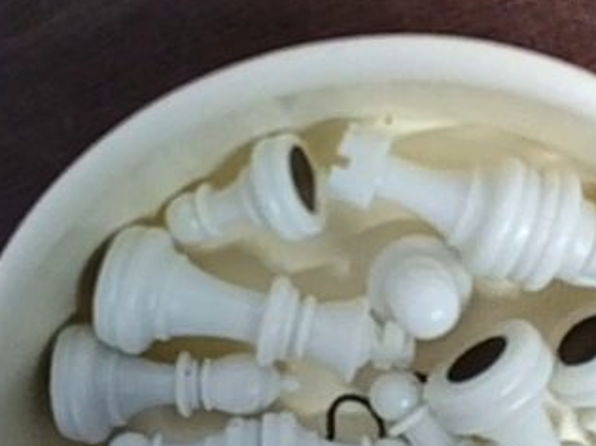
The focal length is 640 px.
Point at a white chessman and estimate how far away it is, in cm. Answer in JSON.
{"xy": [521, 222], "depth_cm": 7.9}
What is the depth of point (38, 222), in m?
0.078
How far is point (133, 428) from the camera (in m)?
0.094
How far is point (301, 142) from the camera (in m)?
0.085
